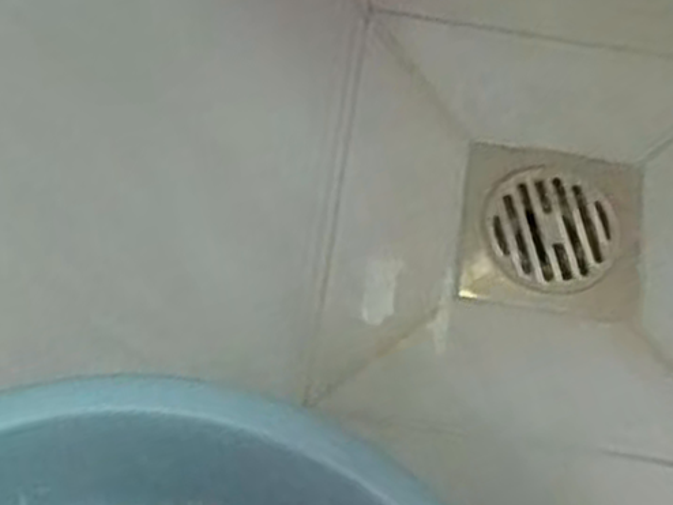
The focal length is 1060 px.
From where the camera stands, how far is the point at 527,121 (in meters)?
0.632

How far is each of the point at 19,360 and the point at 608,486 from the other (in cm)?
32.0

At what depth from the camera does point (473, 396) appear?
0.573 m

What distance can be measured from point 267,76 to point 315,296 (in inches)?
5.53

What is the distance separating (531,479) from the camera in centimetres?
55.9

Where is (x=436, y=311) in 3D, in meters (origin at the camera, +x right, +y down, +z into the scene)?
(0.055, 0.032, 0.586)

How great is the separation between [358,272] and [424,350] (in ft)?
0.185

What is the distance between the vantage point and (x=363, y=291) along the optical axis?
0.588 meters

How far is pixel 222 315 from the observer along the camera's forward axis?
58.0cm

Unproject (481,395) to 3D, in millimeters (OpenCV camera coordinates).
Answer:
(79, 78, 573)

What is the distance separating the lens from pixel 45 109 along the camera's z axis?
629 millimetres

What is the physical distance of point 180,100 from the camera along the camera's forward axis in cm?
63.3

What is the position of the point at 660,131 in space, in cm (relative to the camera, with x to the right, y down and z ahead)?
(19.1, -7.2, 63.5)

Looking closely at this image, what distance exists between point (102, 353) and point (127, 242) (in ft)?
0.221

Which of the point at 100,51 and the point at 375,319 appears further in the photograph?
the point at 100,51

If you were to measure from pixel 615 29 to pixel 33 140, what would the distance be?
34.9cm

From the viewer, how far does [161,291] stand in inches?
23.15

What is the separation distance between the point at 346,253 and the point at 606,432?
6.74 inches

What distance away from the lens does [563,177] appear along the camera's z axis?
0.618 meters
